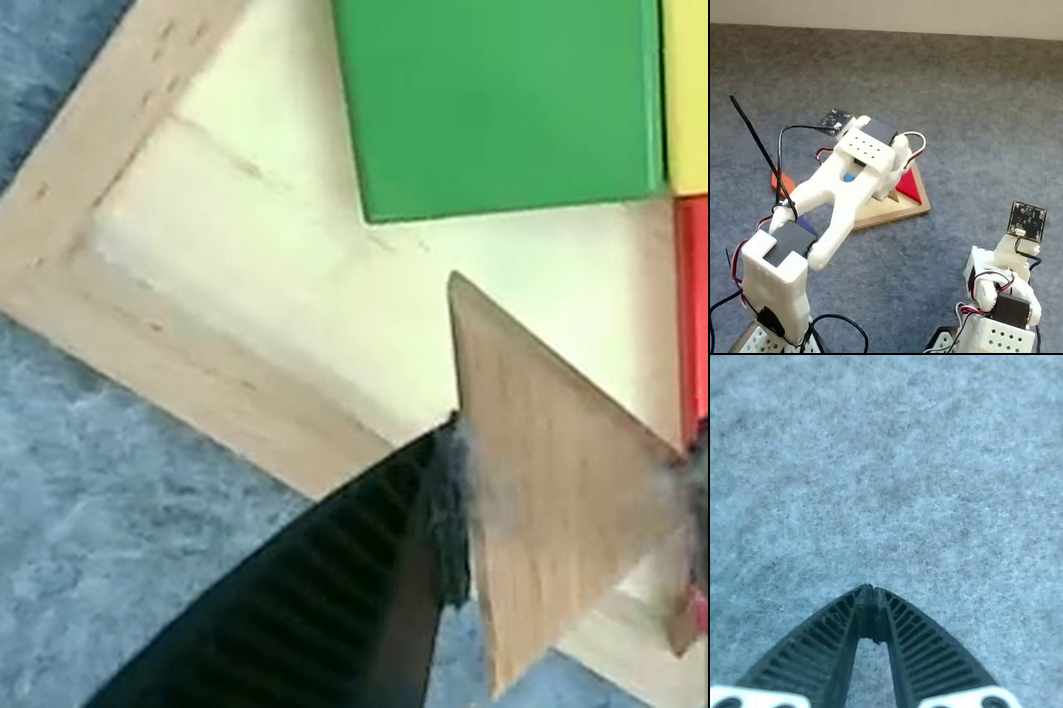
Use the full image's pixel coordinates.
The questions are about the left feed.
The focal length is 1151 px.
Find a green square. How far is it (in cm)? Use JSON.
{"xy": [500, 55], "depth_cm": 12.8}
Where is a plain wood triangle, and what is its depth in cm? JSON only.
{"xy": [553, 502], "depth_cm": 12.0}
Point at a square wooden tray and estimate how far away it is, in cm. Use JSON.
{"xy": [149, 65], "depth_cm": 12.8}
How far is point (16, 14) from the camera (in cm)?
13.3
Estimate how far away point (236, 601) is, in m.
0.099
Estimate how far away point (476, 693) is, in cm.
18.0
